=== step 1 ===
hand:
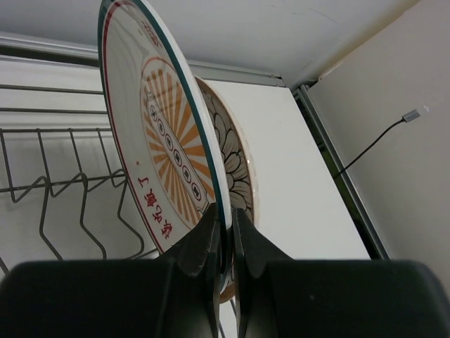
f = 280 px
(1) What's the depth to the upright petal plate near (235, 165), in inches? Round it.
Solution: 8
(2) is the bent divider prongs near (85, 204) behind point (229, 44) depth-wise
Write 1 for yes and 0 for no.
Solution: 0
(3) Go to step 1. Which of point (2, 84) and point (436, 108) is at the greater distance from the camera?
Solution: point (436, 108)
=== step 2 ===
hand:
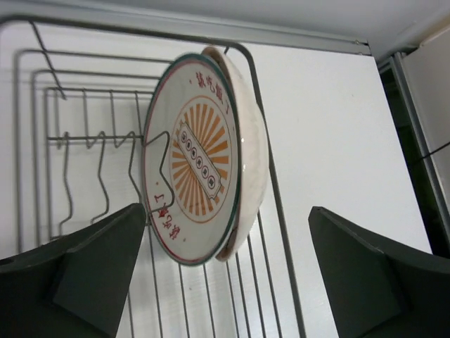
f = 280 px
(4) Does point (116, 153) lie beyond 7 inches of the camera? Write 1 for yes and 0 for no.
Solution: 1
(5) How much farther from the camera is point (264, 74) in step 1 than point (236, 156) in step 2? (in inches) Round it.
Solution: 19
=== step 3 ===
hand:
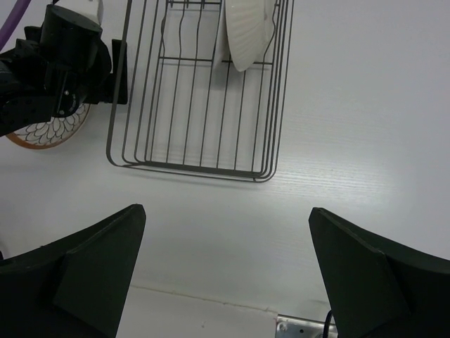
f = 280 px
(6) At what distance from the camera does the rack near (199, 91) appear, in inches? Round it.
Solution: 20
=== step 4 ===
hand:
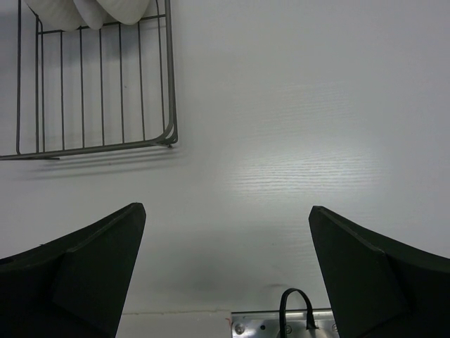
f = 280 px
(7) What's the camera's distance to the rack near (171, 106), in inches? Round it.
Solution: 15
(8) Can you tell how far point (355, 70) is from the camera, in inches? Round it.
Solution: 15
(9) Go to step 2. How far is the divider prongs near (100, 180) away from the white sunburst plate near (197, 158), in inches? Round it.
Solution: 6
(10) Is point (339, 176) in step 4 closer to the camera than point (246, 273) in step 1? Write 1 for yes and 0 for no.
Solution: 0
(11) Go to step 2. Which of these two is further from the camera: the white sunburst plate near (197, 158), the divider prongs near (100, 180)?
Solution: divider prongs
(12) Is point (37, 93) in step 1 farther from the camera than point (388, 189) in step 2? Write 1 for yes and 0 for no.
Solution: 0
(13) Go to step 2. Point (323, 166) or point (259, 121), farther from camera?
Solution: point (323, 166)
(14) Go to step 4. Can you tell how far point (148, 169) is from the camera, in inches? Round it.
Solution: 16
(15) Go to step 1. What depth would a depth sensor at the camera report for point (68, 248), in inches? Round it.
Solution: 11
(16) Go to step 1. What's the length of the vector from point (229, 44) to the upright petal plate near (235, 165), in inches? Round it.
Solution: 18
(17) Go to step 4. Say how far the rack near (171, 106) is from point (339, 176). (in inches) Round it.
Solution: 10
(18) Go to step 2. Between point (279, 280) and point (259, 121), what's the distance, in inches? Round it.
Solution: 11
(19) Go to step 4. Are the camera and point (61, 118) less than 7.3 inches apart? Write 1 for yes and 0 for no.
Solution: 0
